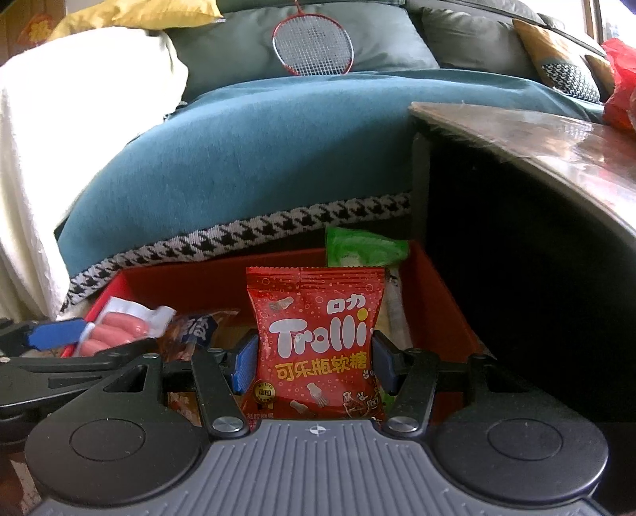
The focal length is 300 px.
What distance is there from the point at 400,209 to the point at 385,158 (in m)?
0.058

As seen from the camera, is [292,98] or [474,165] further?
[292,98]

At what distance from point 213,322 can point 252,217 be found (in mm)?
94

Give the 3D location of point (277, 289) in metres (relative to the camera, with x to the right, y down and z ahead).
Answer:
(-0.021, 0.011, 0.153)

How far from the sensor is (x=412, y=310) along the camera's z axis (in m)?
0.232

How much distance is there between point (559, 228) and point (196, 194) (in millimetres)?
255

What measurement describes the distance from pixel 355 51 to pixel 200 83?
407 mm

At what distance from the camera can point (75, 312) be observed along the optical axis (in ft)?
0.770

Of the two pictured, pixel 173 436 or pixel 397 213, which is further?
pixel 397 213

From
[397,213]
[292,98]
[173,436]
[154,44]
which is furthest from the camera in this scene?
[154,44]

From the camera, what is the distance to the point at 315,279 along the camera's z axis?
15.5 cm

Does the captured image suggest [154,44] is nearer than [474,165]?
No

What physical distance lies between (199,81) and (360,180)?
23.85 inches

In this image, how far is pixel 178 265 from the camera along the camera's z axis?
24.4 cm

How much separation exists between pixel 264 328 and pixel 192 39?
2.635ft

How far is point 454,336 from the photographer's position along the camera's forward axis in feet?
0.533

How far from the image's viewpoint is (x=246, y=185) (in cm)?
23.4

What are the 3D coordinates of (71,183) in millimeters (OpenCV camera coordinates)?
(-263, -92, 228)

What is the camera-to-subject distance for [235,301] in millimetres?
252

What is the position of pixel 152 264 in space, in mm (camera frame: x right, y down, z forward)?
(-153, -3, 247)

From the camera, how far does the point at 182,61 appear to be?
1.831ft

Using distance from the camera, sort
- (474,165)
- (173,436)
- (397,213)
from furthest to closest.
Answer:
(397,213), (474,165), (173,436)

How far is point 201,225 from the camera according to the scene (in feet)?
0.762
